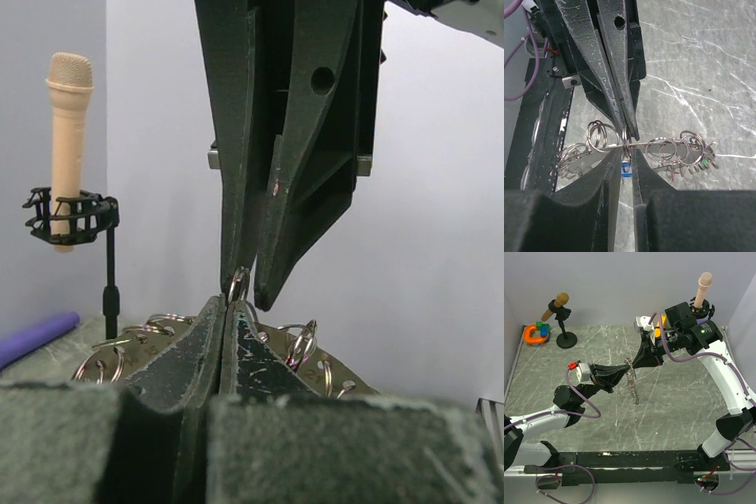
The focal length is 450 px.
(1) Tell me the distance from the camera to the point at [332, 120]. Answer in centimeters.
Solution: 18 cm.
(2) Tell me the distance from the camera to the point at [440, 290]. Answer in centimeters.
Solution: 70 cm.
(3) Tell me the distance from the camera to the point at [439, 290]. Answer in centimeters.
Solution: 70 cm.
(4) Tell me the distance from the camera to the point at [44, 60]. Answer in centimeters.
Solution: 69 cm.
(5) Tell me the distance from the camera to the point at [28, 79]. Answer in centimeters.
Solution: 67 cm.
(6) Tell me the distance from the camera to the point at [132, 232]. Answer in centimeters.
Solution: 88 cm.
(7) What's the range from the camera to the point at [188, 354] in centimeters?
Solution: 10 cm.
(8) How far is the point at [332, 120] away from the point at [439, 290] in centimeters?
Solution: 58 cm.
